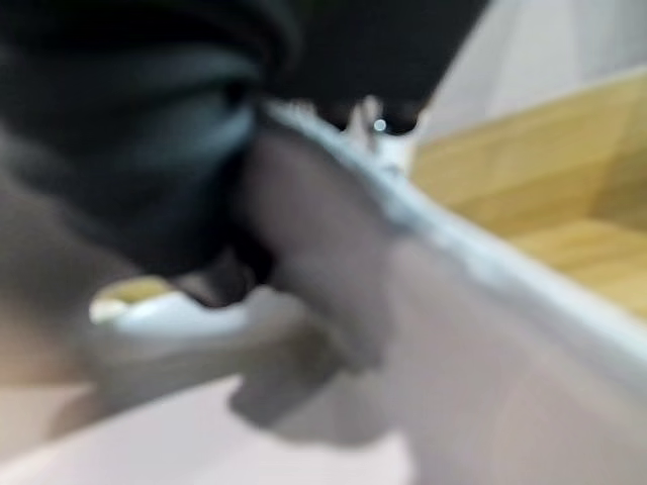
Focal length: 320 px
(1) depth of the spot at column 438, row 272
I need it in centimeters. No need to be exact.
Solution: 7 centimetres
(2) depth of the spot at column 239, row 314
I need it in centimeters. No need to be exact.
Solution: 11 centimetres
(3) depth of the spot at column 579, row 405
I need it in centimeters. No need to be exact.
Solution: 6 centimetres
(4) depth of the spot at column 276, row 441
I need it in centimeters. No need to be exact.
Solution: 9 centimetres
